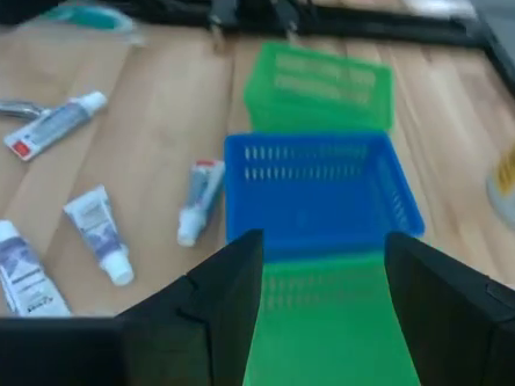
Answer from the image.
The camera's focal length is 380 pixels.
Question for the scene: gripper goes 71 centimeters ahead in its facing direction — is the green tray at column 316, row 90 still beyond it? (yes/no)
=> No.
